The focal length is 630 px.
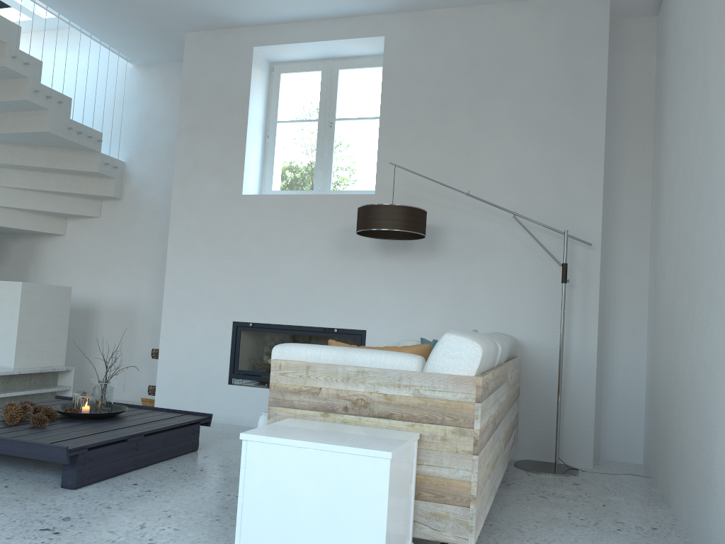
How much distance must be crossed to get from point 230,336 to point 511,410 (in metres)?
2.39

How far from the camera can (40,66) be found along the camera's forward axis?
508 cm

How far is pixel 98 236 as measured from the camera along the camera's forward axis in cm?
611

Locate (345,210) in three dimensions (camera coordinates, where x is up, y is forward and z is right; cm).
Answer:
(53, 479, -13)

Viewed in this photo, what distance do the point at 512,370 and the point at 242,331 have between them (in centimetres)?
233

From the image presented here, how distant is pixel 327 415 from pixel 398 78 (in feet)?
10.4

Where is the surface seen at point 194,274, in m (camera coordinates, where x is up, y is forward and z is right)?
(0.04, 5.14, -1.38)

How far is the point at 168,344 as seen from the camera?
16.9 feet

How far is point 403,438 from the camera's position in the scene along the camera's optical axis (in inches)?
81.9

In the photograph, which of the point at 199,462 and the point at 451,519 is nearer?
the point at 451,519

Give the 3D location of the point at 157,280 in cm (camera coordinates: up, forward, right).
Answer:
(0, 587, -192)

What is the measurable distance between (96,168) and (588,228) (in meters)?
4.30

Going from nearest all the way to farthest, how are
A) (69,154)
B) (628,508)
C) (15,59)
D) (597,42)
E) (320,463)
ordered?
(320,463), (628,508), (597,42), (15,59), (69,154)

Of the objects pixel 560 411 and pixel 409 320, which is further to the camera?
pixel 409 320

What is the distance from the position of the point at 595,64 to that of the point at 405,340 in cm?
231

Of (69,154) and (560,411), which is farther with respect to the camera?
(69,154)

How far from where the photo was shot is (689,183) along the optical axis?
3.13 meters

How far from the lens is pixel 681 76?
3.48 metres

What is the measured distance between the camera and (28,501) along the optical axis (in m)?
2.72

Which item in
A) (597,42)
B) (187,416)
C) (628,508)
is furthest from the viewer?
(597,42)

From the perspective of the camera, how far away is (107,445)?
3157 millimetres

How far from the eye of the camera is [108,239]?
6.07 metres

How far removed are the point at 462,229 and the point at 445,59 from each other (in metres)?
1.29
